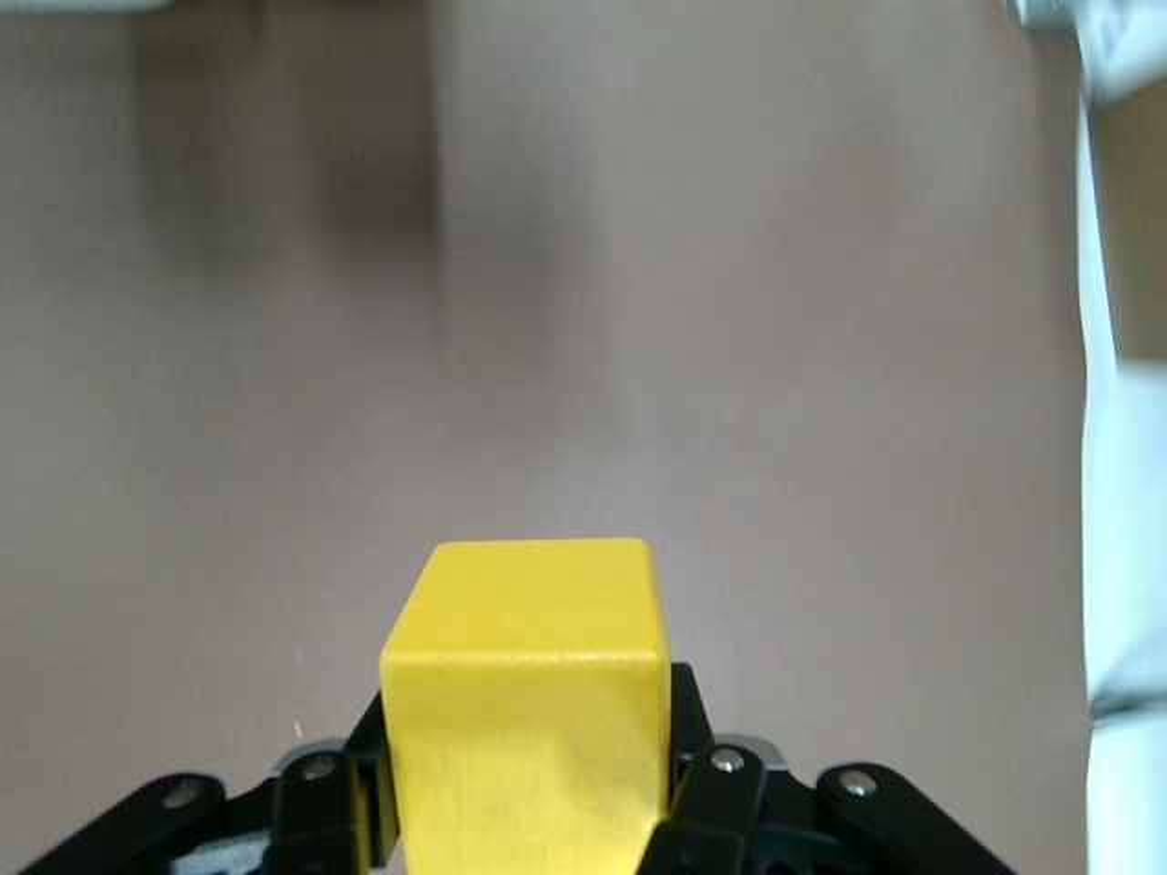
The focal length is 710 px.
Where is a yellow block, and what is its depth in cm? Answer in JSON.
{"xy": [524, 657], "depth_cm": 11.5}
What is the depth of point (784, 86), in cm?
39.7
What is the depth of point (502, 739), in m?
0.117
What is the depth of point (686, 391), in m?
0.410
